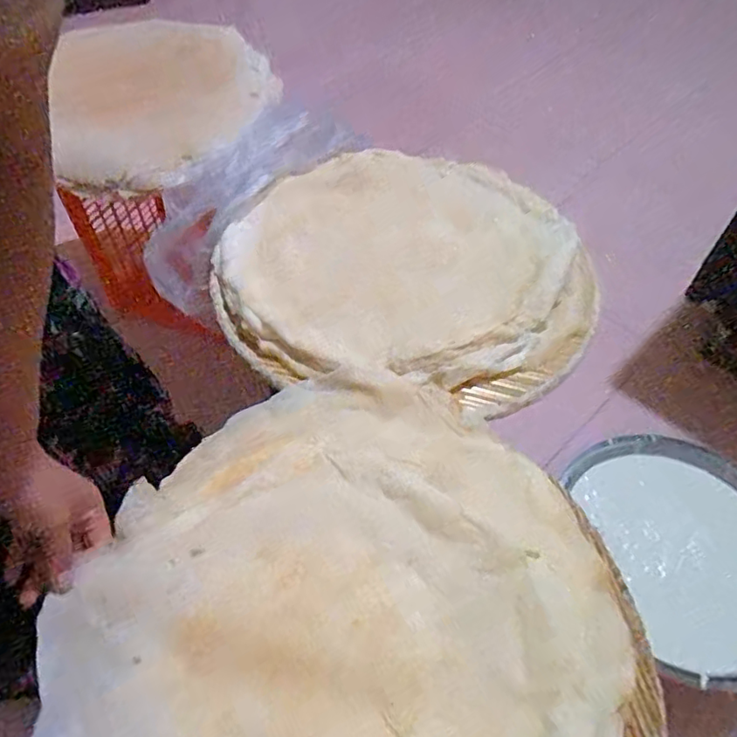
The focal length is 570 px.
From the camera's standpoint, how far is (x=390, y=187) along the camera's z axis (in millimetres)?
899

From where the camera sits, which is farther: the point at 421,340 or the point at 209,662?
the point at 421,340

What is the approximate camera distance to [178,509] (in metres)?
0.53

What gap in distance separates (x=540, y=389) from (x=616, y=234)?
2.628 ft

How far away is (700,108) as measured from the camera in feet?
3.43

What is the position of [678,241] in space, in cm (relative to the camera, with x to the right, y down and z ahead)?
(62.2, -25.5, 114.5)

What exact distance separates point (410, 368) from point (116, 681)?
0.42 meters

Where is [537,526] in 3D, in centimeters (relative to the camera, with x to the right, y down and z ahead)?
(16.0, 15.1, 54.0)

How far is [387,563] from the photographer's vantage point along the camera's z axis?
52.3 centimetres

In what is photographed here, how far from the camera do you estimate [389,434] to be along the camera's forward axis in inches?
24.45

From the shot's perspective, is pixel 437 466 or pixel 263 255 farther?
pixel 263 255

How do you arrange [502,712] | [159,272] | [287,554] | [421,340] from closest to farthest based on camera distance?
1. [502,712]
2. [287,554]
3. [421,340]
4. [159,272]

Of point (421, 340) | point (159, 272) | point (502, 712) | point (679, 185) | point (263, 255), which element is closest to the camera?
point (502, 712)

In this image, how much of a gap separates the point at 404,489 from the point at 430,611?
12.2 cm

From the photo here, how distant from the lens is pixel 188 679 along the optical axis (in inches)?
18.04

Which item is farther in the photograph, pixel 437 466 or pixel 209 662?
pixel 437 466

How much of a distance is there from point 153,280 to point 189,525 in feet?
1.57

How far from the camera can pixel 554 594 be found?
0.49 metres

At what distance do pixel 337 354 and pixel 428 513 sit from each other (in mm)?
228

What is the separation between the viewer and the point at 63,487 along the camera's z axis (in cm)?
45.8

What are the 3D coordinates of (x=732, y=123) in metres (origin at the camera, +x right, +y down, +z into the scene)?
(0.620, -0.417, 0.972)

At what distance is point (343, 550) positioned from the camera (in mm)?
528

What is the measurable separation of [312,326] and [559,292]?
0.32 m
